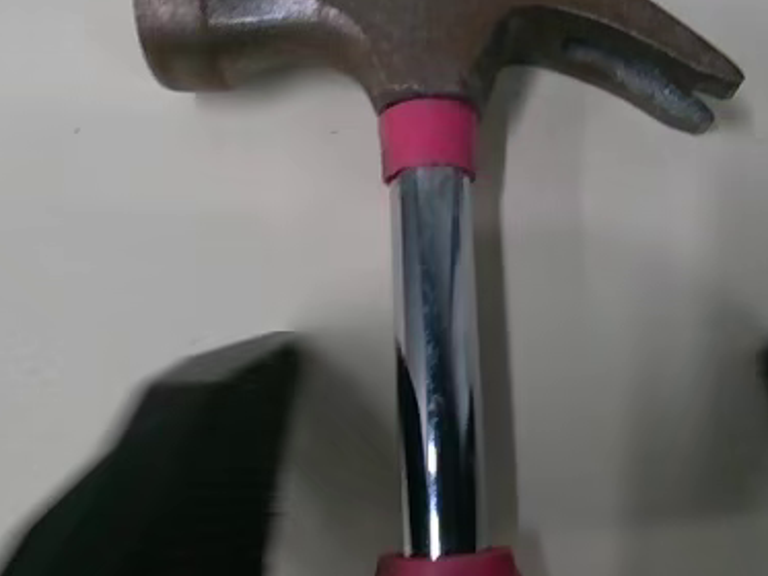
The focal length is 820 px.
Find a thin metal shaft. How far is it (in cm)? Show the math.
Pixel: (429, 196)
Edges: (430, 167), (443, 553)
Size in pixels = sqrt((443 - 430)^2 + (553 - 167)^2) = 386 px
Real size: about 4.4 cm
Distance from the camera = focal length * real size / size in pixels = 820 * 4.4 / 386 = 9.3 cm
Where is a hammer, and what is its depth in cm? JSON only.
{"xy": [414, 5], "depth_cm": 9.5}
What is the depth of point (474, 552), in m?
0.09
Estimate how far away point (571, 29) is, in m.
0.10
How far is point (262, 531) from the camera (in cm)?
8.5
